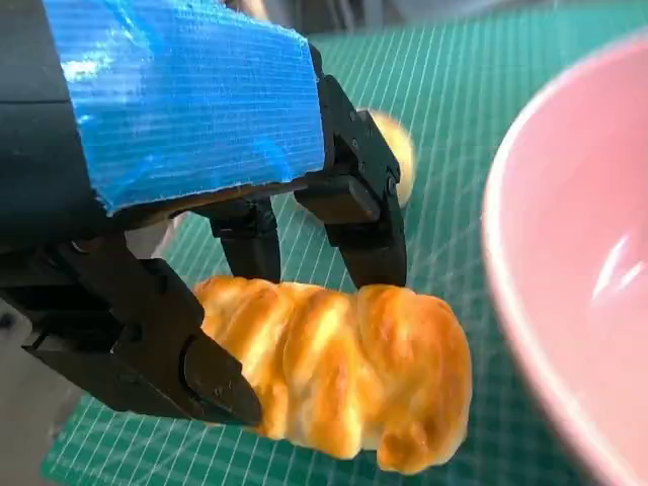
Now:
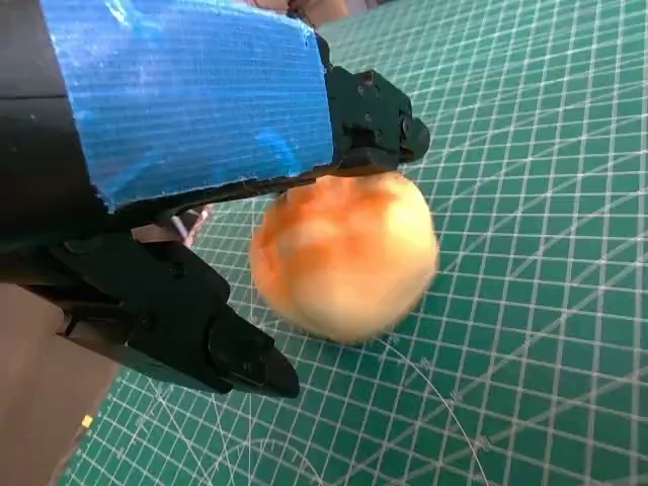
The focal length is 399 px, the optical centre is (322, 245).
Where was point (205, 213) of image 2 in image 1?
hidden
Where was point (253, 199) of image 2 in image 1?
hidden
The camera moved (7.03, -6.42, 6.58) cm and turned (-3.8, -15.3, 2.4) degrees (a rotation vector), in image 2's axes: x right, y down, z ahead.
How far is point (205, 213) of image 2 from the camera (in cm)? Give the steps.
In image 1: hidden, so can't triangulate
Depth by eye ≈ 27.1 cm
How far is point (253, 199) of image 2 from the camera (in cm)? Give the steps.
In image 1: hidden, so can't triangulate
Depth by eye ≈ 25.1 cm
